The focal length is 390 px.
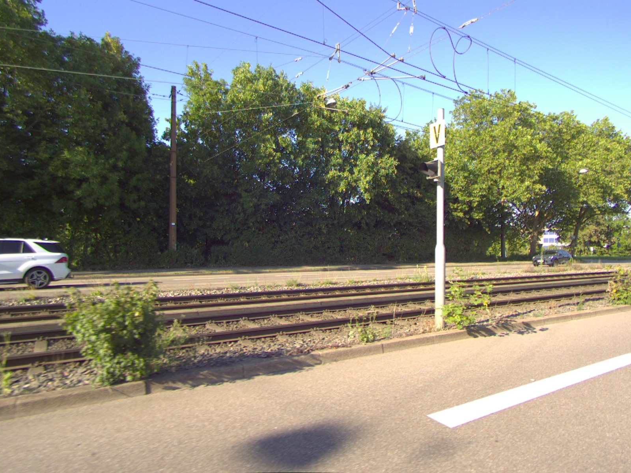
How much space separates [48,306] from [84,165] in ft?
48.3

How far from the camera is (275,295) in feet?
32.2

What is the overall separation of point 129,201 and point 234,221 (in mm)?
8376

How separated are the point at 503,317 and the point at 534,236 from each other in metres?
64.9

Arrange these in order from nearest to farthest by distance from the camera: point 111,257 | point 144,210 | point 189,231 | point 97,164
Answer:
point 97,164 → point 111,257 → point 144,210 → point 189,231

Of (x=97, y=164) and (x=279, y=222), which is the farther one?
(x=279, y=222)

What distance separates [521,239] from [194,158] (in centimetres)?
5466

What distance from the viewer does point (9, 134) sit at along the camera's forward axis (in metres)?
21.6

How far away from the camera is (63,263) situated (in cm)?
1346

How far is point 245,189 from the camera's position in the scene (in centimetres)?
3005

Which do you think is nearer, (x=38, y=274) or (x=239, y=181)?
(x=38, y=274)

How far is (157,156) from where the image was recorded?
1010 inches

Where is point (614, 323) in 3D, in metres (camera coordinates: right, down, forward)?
(5.60, 1.56, 7.58)

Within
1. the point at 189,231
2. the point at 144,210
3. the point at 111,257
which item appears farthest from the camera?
the point at 189,231

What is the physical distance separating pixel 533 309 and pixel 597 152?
159 ft

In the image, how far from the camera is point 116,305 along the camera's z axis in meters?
8.96

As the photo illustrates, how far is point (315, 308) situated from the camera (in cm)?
861

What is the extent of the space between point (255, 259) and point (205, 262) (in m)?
3.69

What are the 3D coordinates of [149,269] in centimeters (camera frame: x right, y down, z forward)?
(-960, 180, 2196)

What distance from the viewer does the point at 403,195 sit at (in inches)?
1392

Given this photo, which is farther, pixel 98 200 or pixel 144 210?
pixel 144 210

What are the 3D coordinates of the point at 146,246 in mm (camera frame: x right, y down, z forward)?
(-10847, 614, 24284)

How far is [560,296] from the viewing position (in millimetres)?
11573
